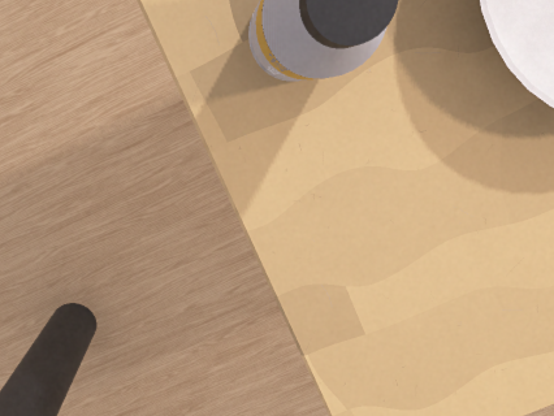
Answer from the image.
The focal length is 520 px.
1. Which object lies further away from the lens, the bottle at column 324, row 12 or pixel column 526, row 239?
Pixel column 526, row 239.
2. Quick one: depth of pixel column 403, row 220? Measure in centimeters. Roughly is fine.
32 cm.
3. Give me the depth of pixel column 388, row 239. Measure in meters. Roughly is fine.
0.32 m.
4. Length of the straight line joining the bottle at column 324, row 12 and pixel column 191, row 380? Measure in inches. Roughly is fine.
39 in.
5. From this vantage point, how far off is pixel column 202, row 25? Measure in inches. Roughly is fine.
11 in.
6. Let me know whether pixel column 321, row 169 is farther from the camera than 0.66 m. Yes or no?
No.
